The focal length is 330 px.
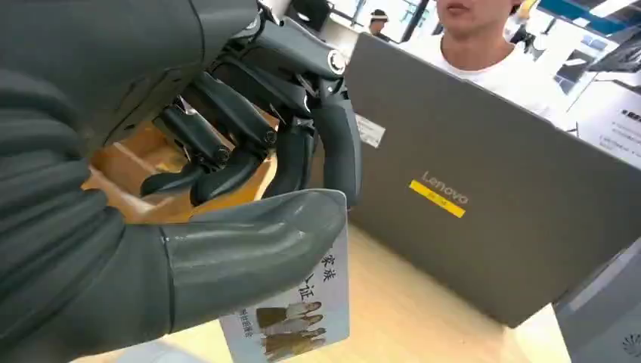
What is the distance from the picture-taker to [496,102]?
317 millimetres

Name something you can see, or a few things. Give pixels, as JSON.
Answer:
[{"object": "card", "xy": [302, 306]}]
